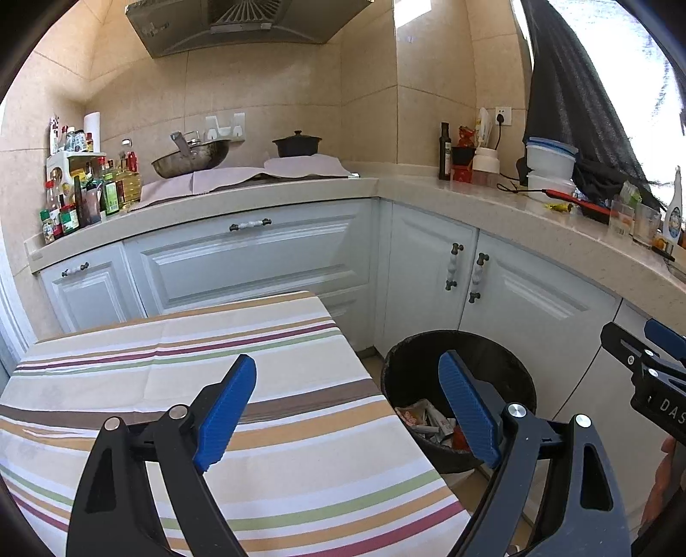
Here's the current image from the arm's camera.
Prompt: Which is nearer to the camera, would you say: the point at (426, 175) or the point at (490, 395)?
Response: Of the point at (426, 175) and the point at (490, 395), the camera is closer to the point at (490, 395).

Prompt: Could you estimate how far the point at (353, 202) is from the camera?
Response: The distance from the camera to the point at (353, 202) is 78.8 centimetres.

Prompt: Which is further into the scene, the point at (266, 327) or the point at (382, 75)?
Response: Given the point at (266, 327) and the point at (382, 75), the farther one from the lens is the point at (382, 75).

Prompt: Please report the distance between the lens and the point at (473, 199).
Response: From the viewpoint of this photo, the point at (473, 199) is 46.6 centimetres away.

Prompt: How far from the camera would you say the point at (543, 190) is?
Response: The point at (543, 190) is at a depth of 55.8 centimetres.

